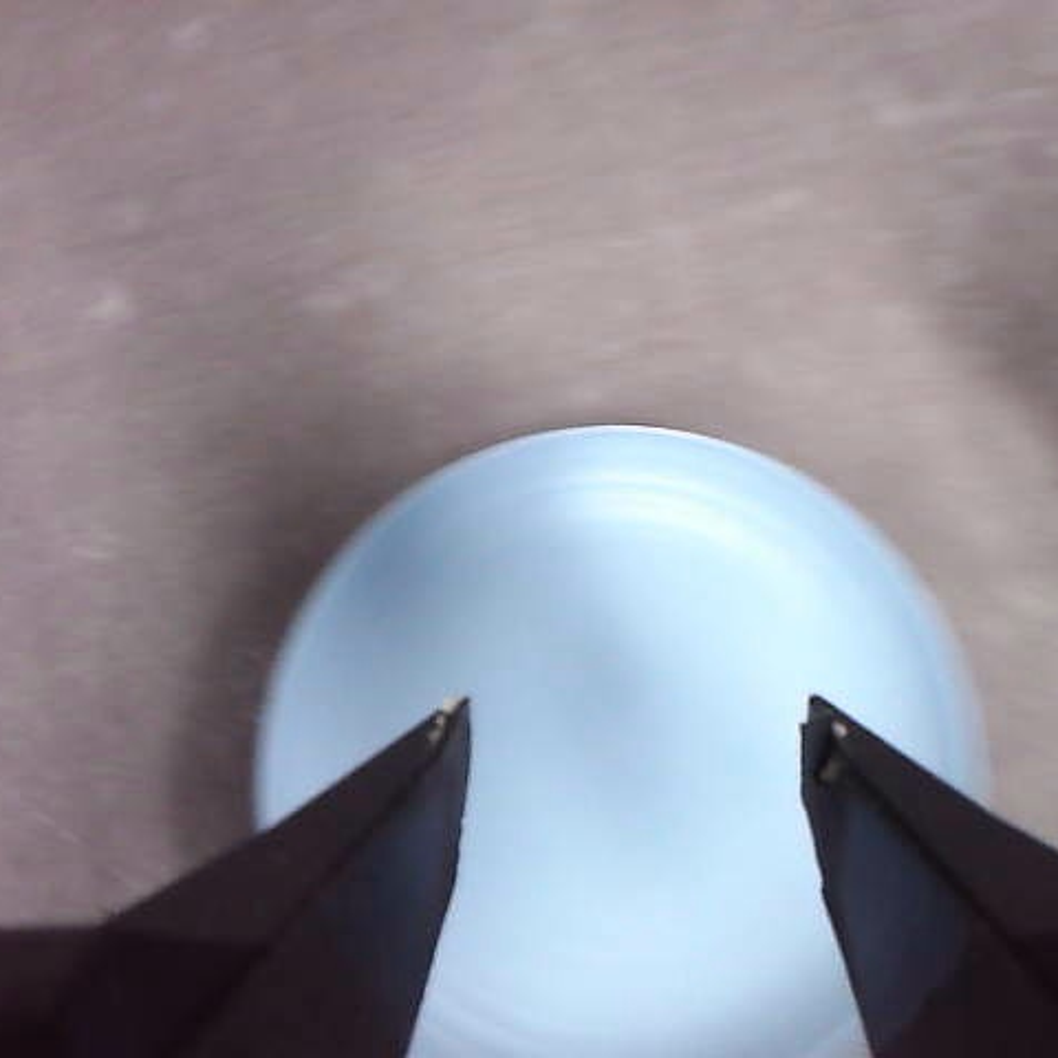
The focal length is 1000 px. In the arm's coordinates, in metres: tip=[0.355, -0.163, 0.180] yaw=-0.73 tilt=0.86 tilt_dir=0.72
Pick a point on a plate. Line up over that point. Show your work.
Plate: at (620, 730)
Where the gripper would land: (557, 908)
Error right in the image ≈ 0.016 m
Error up in the image ≈ 0.049 m
Image right, in the arm's axes = (cos(yaw), sin(yaw)) = (cos(-0.73), sin(-0.73)) = (0.745, -0.667)
Image up, in the arm's axes = (-sin(yaw), cos(yaw)) = (0.667, 0.745)
Move = error right × image right + error up × image up = 0.016 × (0.745, -0.667) + 0.049 × (0.667, 0.745) = (0.045, 0.026) m
New position = tip + move = (0.355, -0.163) + (0.045, 0.026) = (0.400, -0.137) m
Length of the move = √(0.045² + 0.026²) = 0.052 m
Lined up before the move (within 0.02 m)? 0.052 ≥ 0.02, so no
